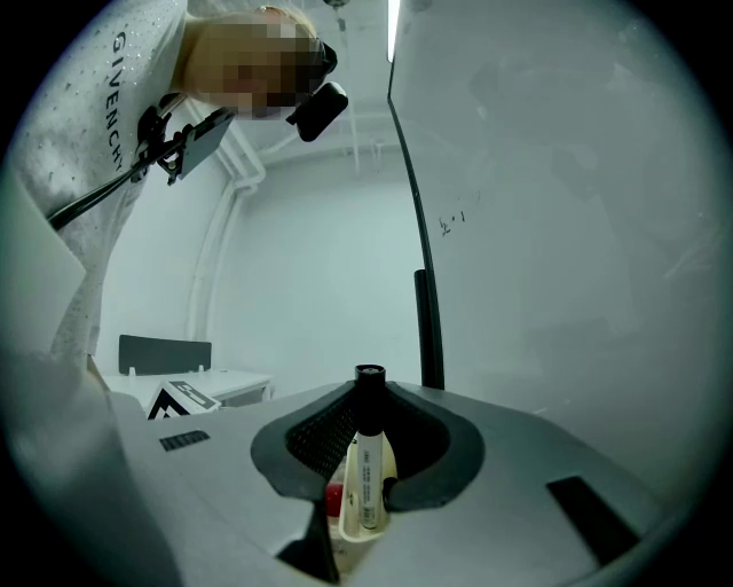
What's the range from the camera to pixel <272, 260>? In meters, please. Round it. 1.7
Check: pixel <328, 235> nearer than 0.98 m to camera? no
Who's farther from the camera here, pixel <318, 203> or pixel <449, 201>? pixel <318, 203>
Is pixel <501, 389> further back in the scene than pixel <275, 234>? no
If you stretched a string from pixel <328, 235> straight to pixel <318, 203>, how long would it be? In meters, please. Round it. 0.5
